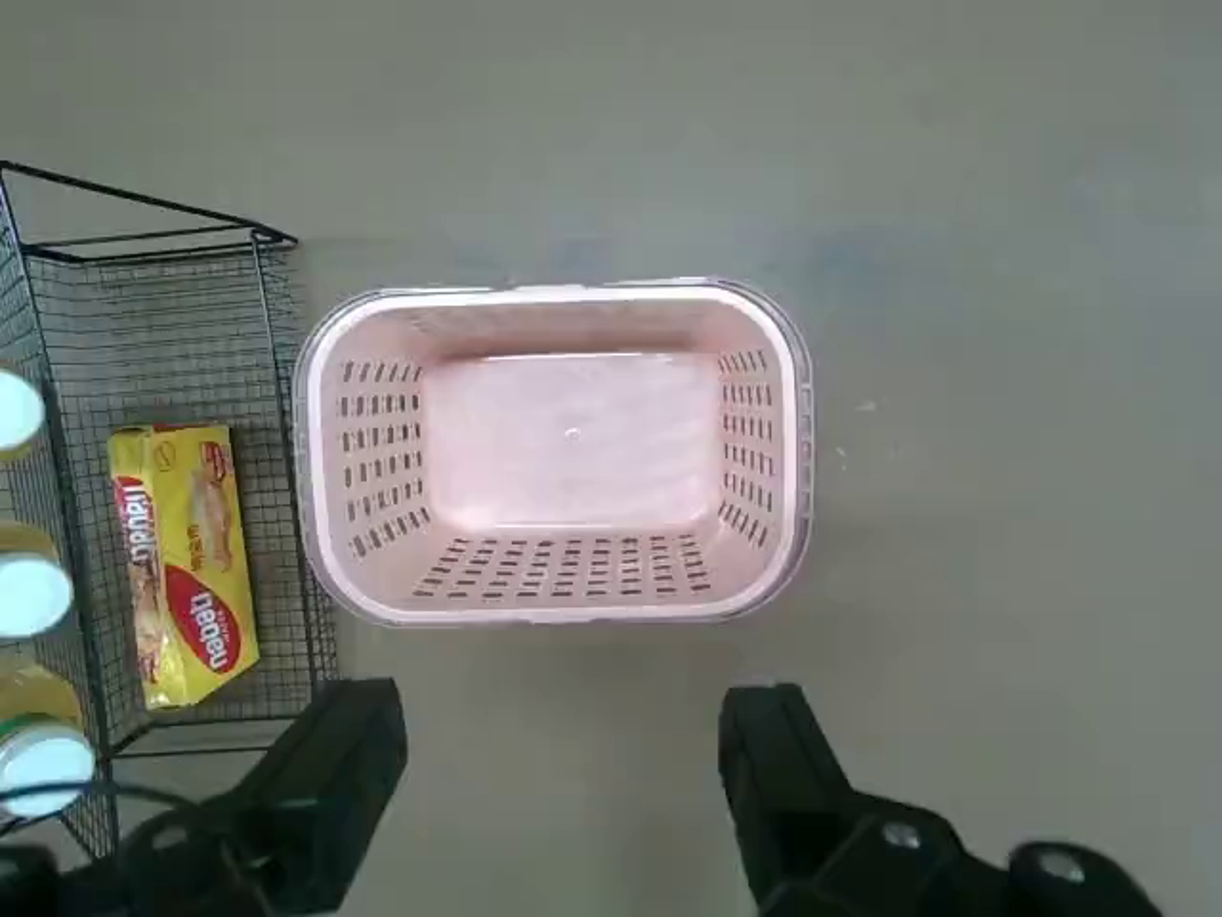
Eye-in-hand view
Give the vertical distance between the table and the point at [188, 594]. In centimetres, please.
~7 cm

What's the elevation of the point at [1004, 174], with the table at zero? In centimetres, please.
~0 cm

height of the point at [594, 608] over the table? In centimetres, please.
~16 cm

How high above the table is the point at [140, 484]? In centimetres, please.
~10 cm

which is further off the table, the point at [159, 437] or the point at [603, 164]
the point at [159, 437]

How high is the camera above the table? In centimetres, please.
~60 cm

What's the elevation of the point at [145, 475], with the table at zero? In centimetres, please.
~10 cm

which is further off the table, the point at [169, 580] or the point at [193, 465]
the point at [169, 580]

